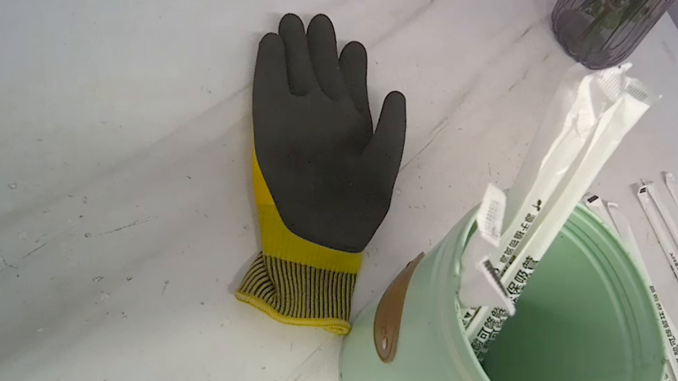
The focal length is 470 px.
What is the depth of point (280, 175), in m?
0.318
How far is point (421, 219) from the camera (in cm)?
37.5
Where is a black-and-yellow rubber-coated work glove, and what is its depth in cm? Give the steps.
Location: (324, 163)
Edge pixels: (311, 325), (335, 37)
Size in pixels = √((335 − 311)² + (325 − 37)²) = 289 px
Actual size ≈ 22.0 cm
Depth = focal length × actual size ÷ size in pixels = 470 × 22.0 ÷ 289 = 35.8 cm
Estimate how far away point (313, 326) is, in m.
0.307
